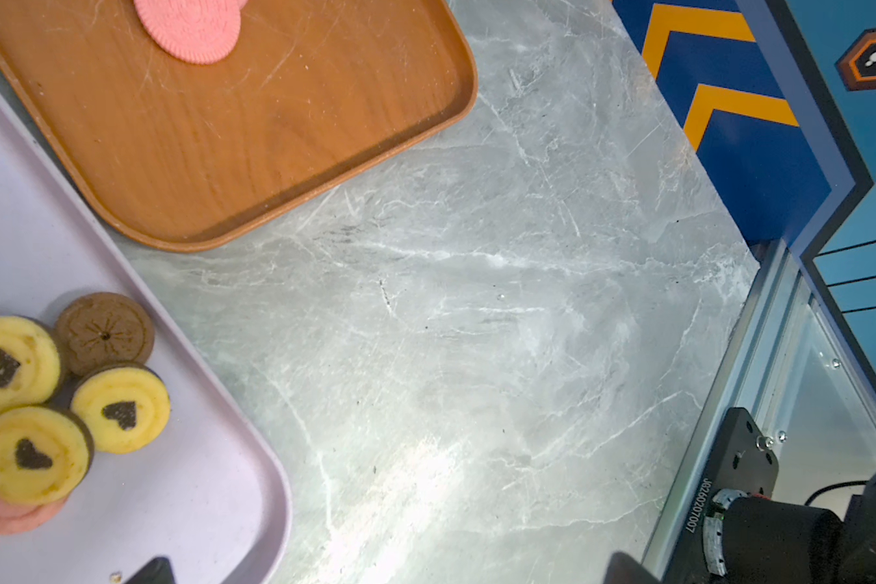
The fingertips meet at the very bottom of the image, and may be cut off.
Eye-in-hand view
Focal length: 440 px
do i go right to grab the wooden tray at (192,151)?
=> no
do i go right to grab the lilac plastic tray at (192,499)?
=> no
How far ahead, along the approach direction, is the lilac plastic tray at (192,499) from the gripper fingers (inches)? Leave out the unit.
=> 2.5
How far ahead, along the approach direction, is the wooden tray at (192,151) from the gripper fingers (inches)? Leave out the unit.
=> 5.6
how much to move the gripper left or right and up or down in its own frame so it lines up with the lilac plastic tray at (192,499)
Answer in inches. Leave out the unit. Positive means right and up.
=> (-3.1, -1.8)
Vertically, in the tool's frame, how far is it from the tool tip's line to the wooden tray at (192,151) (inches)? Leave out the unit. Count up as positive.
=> 2.7
